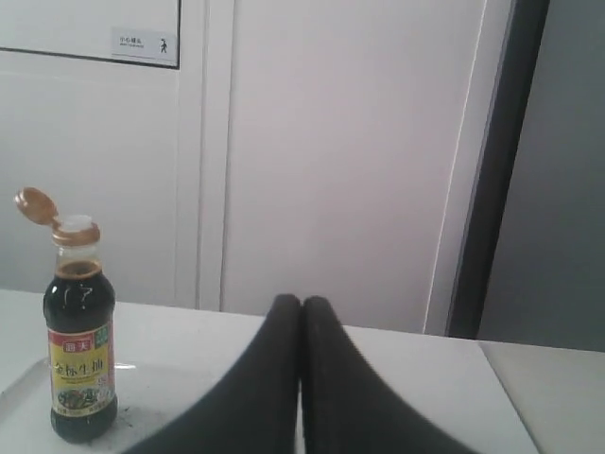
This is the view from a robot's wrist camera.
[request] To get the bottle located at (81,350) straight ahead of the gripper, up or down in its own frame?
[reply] Down.
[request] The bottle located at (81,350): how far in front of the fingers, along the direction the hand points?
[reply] 28.8 cm.
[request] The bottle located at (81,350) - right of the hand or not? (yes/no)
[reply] No.
